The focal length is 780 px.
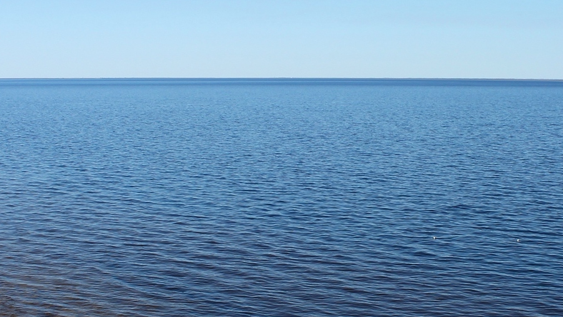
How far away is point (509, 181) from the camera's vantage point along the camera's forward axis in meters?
49.9

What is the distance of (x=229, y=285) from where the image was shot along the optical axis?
28.1 m

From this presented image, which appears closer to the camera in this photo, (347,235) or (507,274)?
(507,274)

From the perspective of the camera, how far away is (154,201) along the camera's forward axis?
4500 cm

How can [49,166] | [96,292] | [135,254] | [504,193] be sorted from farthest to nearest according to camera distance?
[49,166], [504,193], [135,254], [96,292]

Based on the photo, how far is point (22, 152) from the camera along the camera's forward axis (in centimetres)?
7243

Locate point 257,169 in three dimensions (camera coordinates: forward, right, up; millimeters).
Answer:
(57843, -1704, -835)

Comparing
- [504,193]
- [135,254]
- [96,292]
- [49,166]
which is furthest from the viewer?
[49,166]

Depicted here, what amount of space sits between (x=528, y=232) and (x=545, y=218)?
3.55 m

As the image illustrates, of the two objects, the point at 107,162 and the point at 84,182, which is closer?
the point at 84,182

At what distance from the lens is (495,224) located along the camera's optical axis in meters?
36.8

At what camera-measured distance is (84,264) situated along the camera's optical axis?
3129cm

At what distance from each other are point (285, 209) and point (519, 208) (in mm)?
12425

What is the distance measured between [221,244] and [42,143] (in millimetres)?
52106

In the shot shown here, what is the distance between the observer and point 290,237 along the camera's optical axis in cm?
3507

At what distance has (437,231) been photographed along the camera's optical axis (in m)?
35.7

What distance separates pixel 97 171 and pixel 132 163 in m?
4.67

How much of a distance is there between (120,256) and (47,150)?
44329mm

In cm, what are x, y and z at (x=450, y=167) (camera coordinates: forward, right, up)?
(5831, 1289, -68)

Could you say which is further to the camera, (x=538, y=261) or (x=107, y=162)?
(x=107, y=162)

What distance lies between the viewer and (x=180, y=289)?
27.7 metres

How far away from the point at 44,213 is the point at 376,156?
3192 centimetres

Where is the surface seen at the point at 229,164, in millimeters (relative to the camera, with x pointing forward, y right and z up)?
(61494, -3935, -446)
